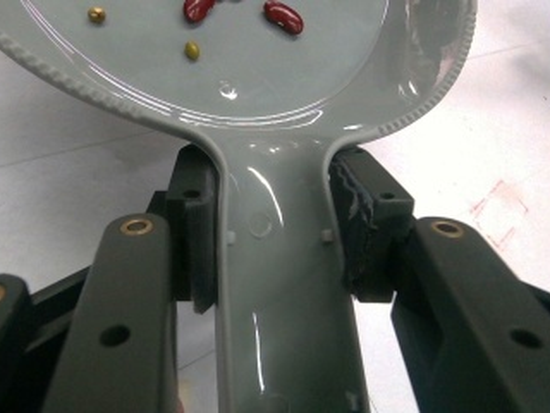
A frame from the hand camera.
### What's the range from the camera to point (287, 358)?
Roughly 7.7 centimetres.

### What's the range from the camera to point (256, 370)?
Roughly 7.5 centimetres.

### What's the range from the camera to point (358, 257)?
Roughly 8.1 centimetres.

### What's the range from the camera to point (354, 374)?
Roughly 7.5 centimetres.

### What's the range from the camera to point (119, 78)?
Roughly 9.9 centimetres.

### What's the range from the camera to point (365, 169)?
Roughly 8.8 centimetres.

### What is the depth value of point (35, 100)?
Estimated at 14.3 centimetres.

